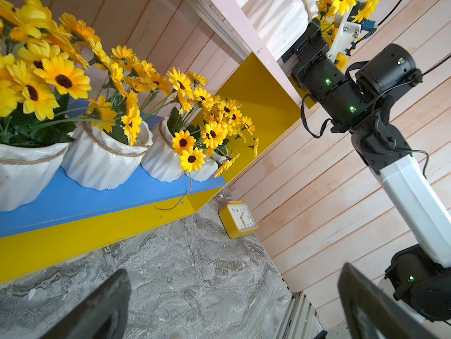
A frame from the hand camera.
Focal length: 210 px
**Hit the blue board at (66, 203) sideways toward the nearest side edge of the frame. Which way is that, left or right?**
left

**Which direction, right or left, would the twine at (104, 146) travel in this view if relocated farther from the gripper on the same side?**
left

